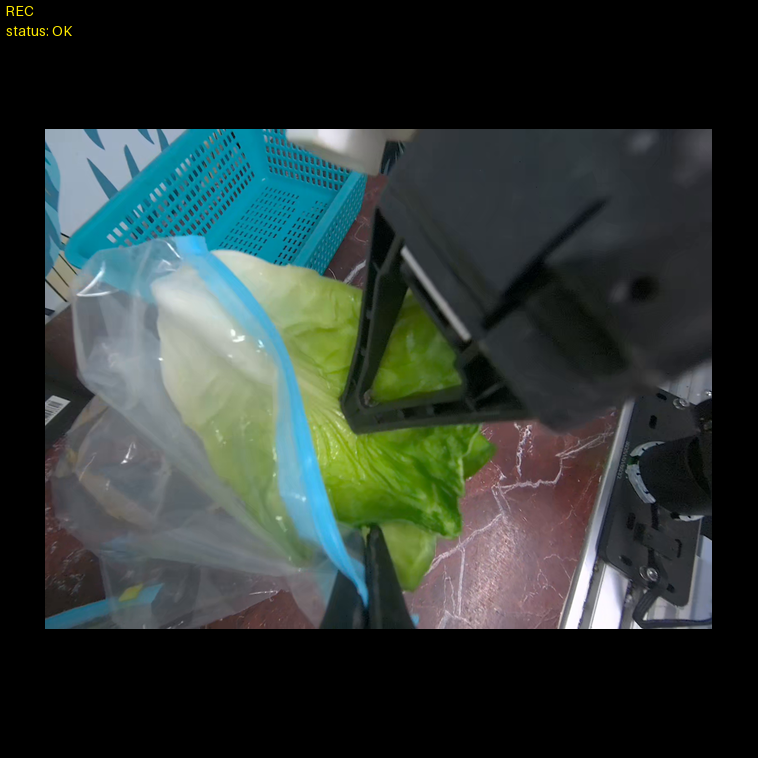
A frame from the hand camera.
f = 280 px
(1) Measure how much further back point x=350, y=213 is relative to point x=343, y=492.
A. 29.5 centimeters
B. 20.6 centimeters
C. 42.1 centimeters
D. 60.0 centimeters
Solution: A
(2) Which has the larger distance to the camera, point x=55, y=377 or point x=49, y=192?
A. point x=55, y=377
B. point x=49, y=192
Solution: B
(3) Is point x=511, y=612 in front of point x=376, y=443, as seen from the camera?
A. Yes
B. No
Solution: B
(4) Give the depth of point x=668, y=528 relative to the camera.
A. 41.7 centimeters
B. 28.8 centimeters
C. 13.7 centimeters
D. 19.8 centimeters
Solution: B
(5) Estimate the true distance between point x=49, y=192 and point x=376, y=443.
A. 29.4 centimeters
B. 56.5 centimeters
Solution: B
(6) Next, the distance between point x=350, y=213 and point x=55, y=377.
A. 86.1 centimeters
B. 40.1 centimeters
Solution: B
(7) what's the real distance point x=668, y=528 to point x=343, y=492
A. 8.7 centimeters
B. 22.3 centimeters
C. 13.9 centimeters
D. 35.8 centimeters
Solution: D
